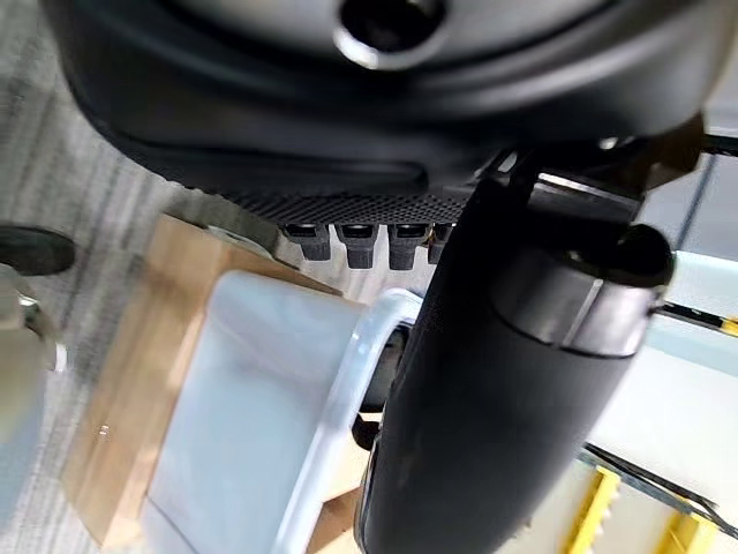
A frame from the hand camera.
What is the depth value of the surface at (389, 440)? 3.5in.
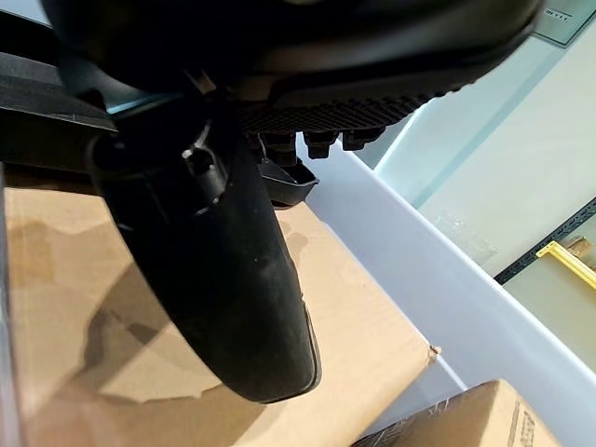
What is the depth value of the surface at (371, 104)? 2.6in.
